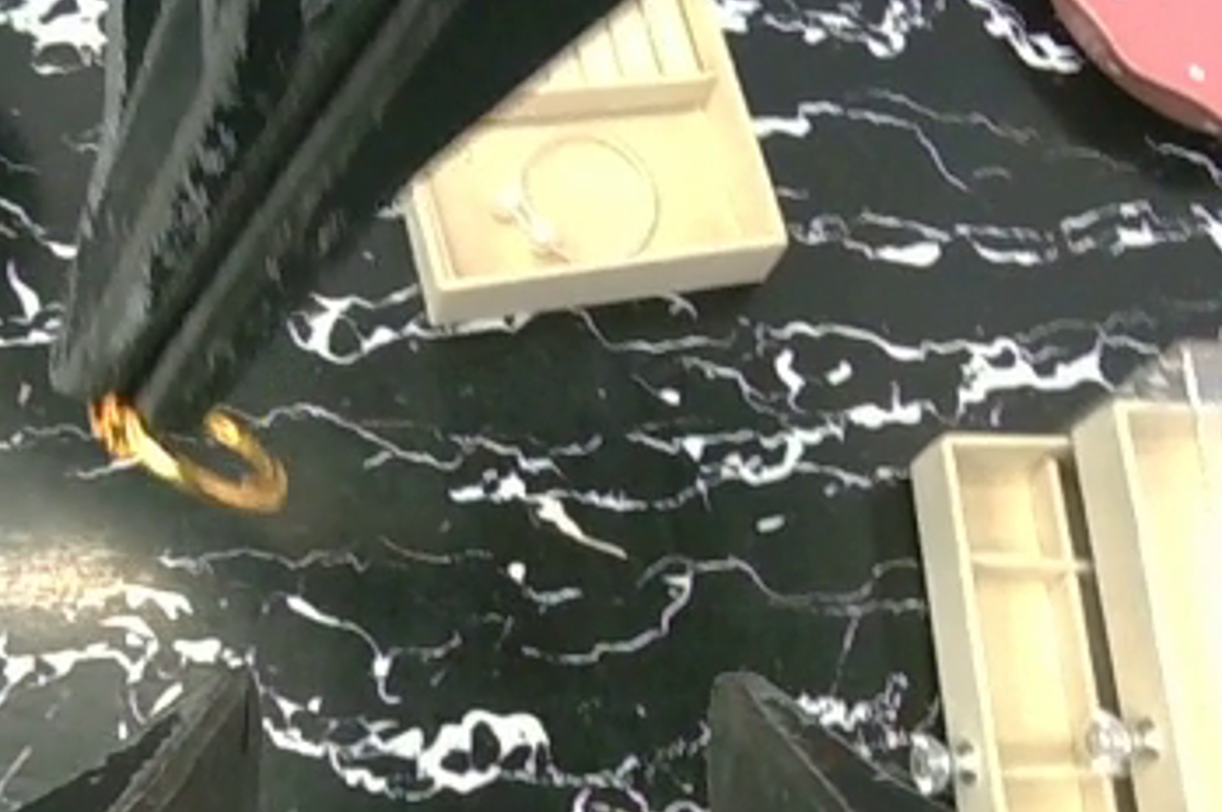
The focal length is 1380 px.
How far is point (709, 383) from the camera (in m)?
0.513
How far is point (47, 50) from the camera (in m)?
0.519
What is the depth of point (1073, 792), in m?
0.468
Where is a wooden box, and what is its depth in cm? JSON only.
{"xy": [611, 183], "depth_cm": 52.9}
